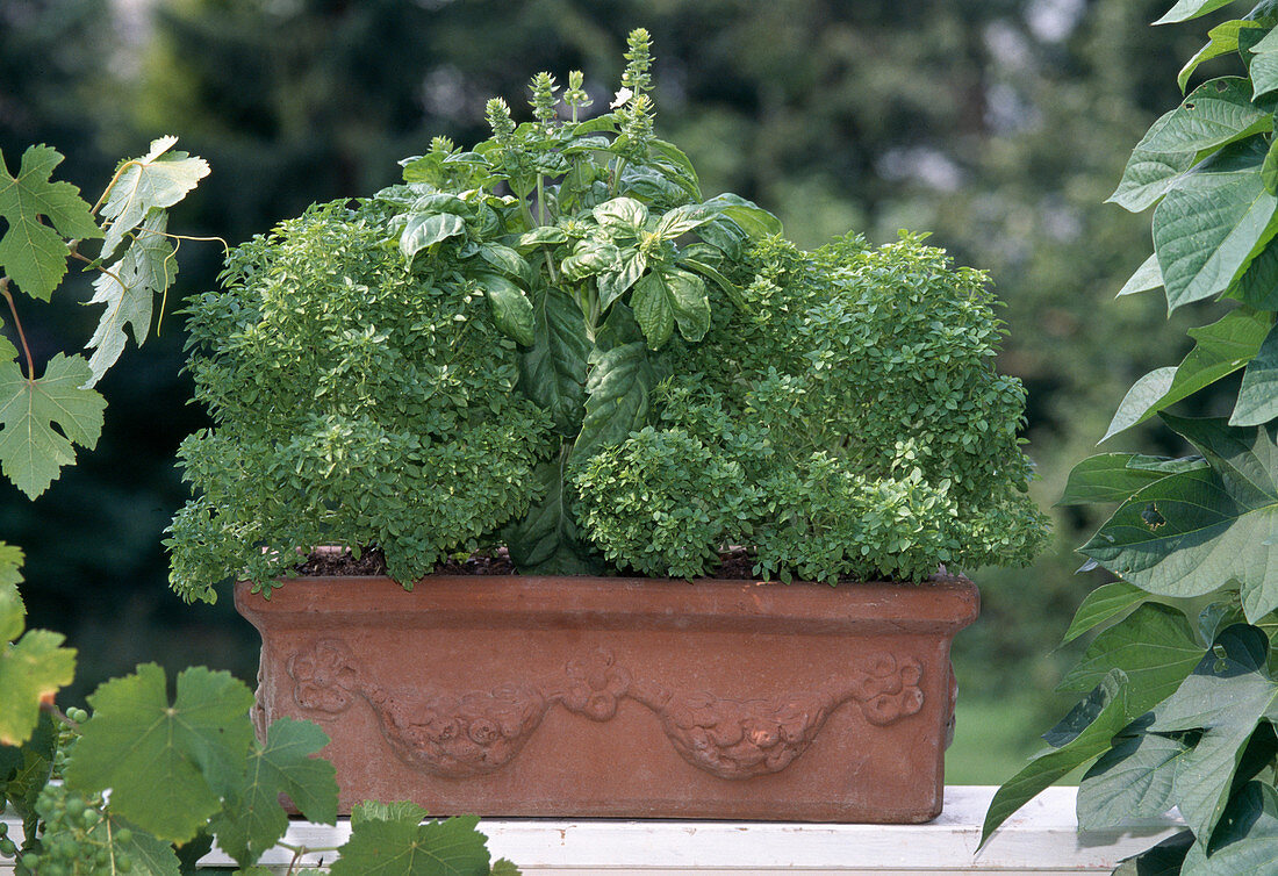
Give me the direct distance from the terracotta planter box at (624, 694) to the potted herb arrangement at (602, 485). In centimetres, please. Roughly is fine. That's roughly 14 centimeters.
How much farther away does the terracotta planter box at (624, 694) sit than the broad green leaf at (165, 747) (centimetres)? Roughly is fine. It's 29 centimeters deeper.
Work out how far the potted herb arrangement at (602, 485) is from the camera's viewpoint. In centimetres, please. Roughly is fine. Its depth is about 114 centimeters.
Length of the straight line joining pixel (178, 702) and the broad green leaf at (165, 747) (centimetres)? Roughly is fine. roughly 2 centimeters
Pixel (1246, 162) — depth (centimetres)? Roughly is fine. Looks like 97 centimeters.
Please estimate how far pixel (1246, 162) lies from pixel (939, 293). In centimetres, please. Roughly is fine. ~26 centimeters
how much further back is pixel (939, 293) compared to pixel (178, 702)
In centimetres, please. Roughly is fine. Pixel (939, 293) is 32 centimeters farther back.
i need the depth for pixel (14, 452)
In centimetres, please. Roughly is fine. It's 104 centimeters away.
